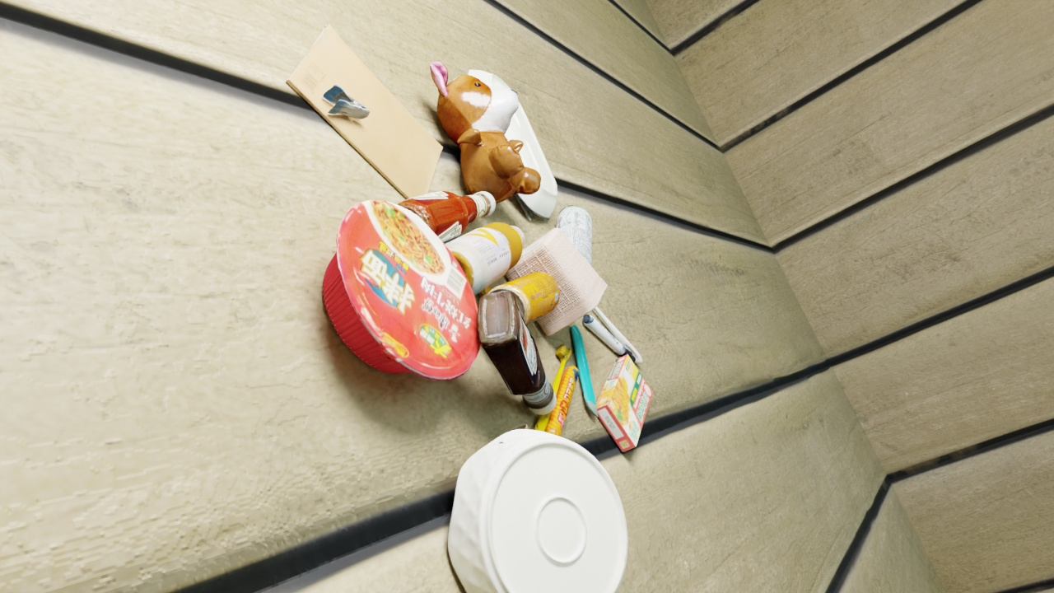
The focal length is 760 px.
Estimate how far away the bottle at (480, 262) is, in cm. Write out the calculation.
Opposite edges: (462, 269), (522, 232)
Real size ≈ 8.6 cm
Size in the image = √((522 - 462)² + (269 - 232)²) = 70 px
Depth = focal length · real size / size in the image = 760 · 8.6 / 70 = 93.4 cm
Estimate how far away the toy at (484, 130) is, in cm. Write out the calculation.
Opposite edges: (432, 63), (537, 191)
Real size ≈ 22.9 cm
Size in the image = √((537 - 432)² + (191 - 63)²) = 166 px
Depth = focal length · real size / size in the image = 760 · 22.9 / 166 = 104.8 cm
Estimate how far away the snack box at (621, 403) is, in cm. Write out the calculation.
Opposite edges: (627, 355), (622, 452)
Real size ≈ 14.3 cm
Size in the image = √((627 - 622)² + (452 - 355)²) = 97 px
Depth = focal length · real size / size in the image = 760 · 14.3 / 97 = 112.0 cm
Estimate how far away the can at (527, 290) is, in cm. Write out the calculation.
Opposite edges: (483, 295), (560, 290)
Real size ≈ 9.5 cm
Size in the image = √((560 - 483)² + (295 - 290)²) = 77 px
Depth = focal length · real size / size in the image = 760 · 9.5 / 77 = 93.8 cm
